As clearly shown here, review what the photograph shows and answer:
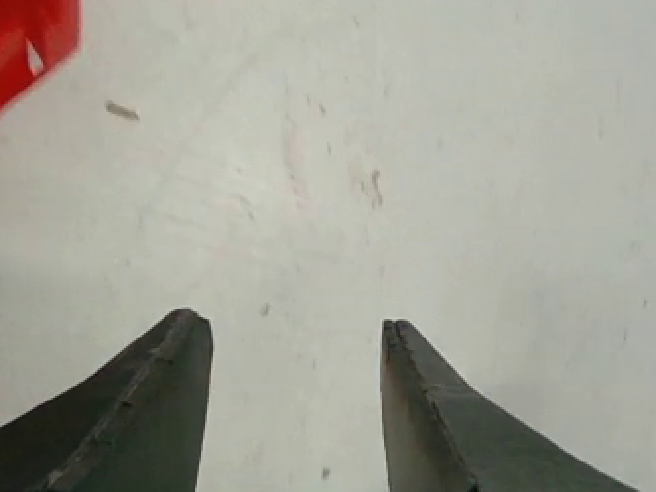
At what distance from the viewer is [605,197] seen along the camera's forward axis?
0.509 m

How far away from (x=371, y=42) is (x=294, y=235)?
0.089 metres

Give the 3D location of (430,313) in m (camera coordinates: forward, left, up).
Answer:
(0.414, -0.049, -0.033)

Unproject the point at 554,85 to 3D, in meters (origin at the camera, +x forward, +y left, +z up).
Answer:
(0.458, -0.122, 0.086)

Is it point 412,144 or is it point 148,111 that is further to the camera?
point 412,144

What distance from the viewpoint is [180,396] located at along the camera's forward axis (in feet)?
0.402

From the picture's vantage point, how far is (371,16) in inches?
14.16

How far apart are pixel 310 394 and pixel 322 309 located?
3.7cm

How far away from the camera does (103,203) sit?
288 millimetres

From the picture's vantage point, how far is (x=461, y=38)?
401 millimetres

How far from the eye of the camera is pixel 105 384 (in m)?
0.108

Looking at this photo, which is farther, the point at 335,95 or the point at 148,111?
the point at 335,95

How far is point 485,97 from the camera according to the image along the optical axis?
41.9 centimetres

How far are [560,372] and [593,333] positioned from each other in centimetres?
3.9

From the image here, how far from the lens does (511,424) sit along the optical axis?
9.6cm

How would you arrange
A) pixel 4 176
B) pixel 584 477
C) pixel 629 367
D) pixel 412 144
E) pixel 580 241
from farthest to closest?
pixel 629 367, pixel 580 241, pixel 412 144, pixel 4 176, pixel 584 477

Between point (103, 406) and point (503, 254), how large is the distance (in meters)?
0.368

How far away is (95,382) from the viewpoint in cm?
10.8

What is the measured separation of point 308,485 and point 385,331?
23.8cm

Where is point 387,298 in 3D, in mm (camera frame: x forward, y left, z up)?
(391, -27, -24)

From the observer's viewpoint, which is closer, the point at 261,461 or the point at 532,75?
the point at 261,461

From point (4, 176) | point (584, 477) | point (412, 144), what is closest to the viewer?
point (584, 477)

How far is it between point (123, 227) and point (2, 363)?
60 mm
